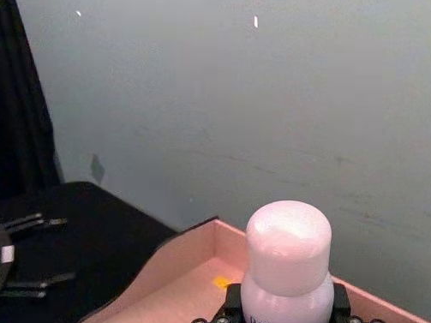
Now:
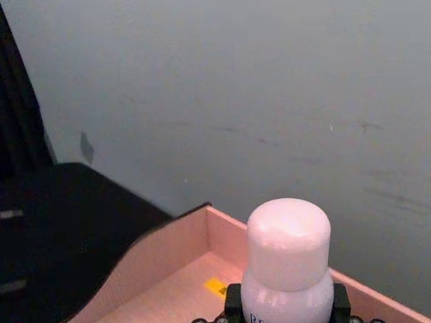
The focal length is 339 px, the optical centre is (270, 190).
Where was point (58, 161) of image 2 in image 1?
[65, 180]
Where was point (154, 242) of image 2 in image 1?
[175, 246]
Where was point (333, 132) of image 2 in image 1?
[316, 163]
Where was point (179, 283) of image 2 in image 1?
[192, 280]
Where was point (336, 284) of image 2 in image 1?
on the gripper
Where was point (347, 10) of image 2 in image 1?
[326, 76]
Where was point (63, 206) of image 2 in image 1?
[78, 221]
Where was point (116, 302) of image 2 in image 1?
[143, 292]
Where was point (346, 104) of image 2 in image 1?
[325, 143]
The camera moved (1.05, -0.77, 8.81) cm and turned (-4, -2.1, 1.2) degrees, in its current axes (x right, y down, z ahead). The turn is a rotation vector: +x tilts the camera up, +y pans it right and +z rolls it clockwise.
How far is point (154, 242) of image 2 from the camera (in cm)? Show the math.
Match in image 1: (175, 246)
Lens distortion: small
Without the rotation = (175, 246) rotated by (4, 2.1, -1.2) degrees = (190, 223)
Parallax in x = 190 - 154 = 36 px
Pixels from centre = 190 - 270 = -80 px
Depth = (focal length * move right - pixels from centre * move ahead) / parallax = (339 * 1.05 - (-80) * 8.81) / 36 = (355.95 - (-704.8)) / 36 = 1060.75 / 36 = 29.5 cm
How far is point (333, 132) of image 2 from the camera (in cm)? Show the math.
Match in image 1: (316, 163)
Lens distortion: small
Without the rotation = (316, 163) rotated by (4, 2.1, -1.2) degrees = (328, 138)
Parallax in y = 138 - 132 = 6 px, too small to triangulate
Depth by eye ~ 31.6 cm
